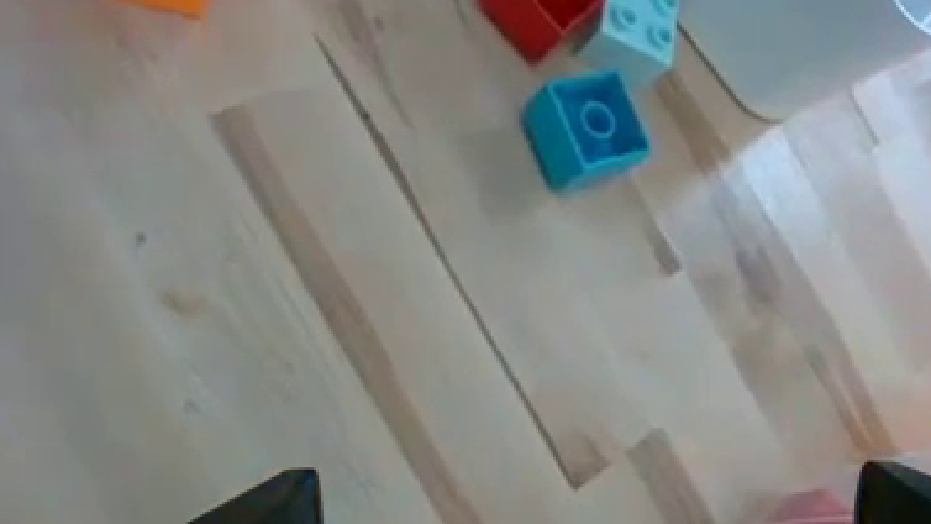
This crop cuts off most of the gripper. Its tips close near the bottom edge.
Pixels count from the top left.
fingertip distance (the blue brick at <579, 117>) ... 7.6 inches
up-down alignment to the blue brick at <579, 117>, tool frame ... up by 1.6 inches
